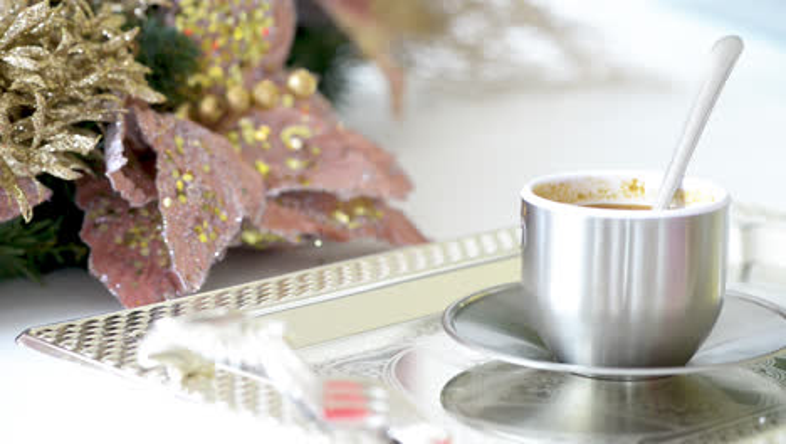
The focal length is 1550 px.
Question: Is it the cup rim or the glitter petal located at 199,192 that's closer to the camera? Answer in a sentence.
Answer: Of the cup rim and the glitter petal located at 199,192, the lower depth value goes to the cup rim.

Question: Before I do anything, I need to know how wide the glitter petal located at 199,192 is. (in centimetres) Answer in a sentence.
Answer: The physical width of the glitter petal located at 199,192 comes out to 4.3 centimetres.

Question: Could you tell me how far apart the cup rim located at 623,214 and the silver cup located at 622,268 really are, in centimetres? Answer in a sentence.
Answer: The direct distance between the cup rim located at 623,214 and the silver cup located at 622,268 works out to 1.8 centimetres.

